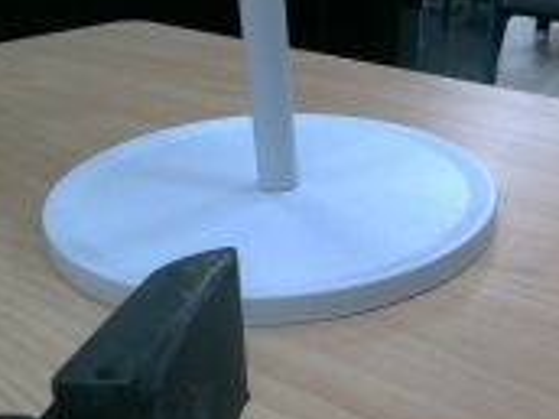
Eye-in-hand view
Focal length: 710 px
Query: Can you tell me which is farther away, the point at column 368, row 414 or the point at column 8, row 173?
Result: point at column 8, row 173
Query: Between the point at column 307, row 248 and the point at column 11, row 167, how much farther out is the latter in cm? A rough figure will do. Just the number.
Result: 13
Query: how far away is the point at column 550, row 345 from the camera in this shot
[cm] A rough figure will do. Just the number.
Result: 23
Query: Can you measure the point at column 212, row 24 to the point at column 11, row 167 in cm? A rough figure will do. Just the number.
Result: 129
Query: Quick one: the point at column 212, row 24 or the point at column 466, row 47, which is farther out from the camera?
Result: point at column 466, row 47
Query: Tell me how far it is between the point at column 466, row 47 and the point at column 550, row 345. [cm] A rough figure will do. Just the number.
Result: 198
